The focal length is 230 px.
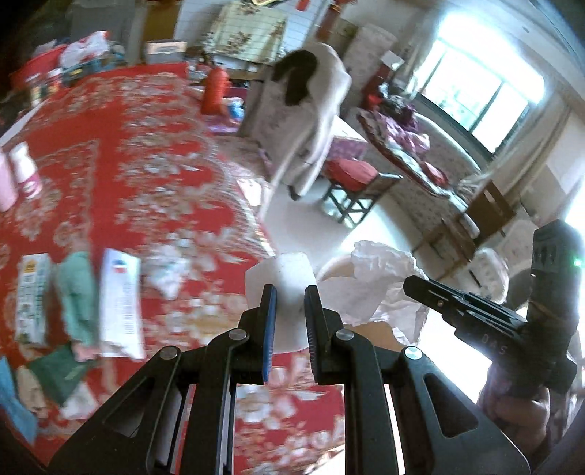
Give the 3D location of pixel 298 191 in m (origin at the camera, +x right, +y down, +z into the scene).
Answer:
(0.039, -0.202, 0.940)

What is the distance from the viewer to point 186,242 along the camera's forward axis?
11.31 inches

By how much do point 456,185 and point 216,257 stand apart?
2.73 meters

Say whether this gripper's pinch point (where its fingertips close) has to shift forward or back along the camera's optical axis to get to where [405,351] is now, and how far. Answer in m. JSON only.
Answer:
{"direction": "back", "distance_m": 0.068}

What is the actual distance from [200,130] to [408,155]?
2.31 m

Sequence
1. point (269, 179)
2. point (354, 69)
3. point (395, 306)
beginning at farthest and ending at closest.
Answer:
point (354, 69) > point (269, 179) > point (395, 306)

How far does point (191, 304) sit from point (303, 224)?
1266 mm

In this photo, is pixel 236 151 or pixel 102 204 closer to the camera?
pixel 102 204

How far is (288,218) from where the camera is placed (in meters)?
1.46

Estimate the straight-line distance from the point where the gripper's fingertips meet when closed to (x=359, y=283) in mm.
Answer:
70

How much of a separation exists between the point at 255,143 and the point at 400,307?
3.451ft

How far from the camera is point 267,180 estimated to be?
2.950ft

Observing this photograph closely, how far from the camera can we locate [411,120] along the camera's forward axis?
6.964 feet

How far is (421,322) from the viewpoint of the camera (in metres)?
0.15

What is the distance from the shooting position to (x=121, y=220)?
266mm

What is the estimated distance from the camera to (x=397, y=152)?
204.5 centimetres

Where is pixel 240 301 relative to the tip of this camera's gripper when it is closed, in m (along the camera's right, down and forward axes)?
(-0.060, 0.042, 0.136)

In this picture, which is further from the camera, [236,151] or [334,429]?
[236,151]

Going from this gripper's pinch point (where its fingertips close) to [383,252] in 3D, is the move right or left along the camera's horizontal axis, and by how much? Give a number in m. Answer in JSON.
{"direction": "right", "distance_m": 0.074}

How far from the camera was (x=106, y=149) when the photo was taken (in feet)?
1.09

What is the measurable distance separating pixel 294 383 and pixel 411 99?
3.54 m

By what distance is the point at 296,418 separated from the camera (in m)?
0.20

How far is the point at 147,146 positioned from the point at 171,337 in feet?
1.26

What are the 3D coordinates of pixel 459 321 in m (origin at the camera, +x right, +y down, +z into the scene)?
(0.098, 0.047, 0.096)

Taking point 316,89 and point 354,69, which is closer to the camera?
point 316,89

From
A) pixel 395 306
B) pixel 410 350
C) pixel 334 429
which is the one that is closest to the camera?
pixel 410 350

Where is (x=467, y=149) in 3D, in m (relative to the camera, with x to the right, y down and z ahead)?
(2.324, -1.166, 2.092)
